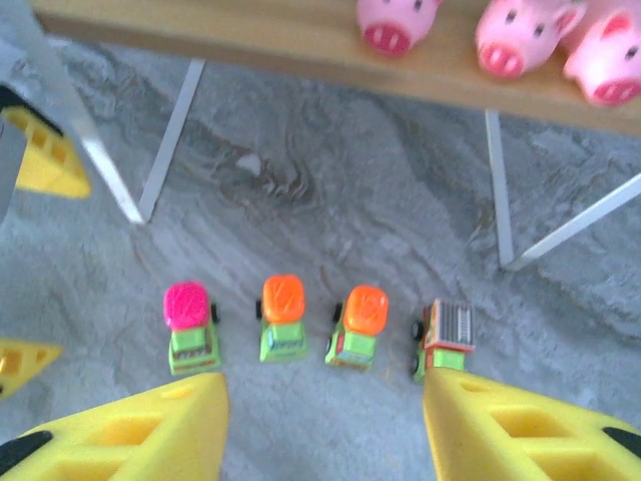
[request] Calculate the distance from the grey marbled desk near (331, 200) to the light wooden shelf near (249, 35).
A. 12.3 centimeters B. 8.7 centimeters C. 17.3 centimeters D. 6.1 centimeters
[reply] C. 17.3 centimeters
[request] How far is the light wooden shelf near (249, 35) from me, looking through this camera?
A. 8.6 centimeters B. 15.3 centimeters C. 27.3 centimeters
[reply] B. 15.3 centimeters
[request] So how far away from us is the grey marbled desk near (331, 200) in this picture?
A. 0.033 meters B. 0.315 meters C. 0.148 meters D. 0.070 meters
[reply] B. 0.315 meters
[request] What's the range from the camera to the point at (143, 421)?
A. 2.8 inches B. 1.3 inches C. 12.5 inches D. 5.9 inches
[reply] A. 2.8 inches
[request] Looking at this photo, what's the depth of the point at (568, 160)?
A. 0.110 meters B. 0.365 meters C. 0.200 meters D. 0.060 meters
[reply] B. 0.365 meters
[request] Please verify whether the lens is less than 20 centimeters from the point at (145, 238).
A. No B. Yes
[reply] A. No
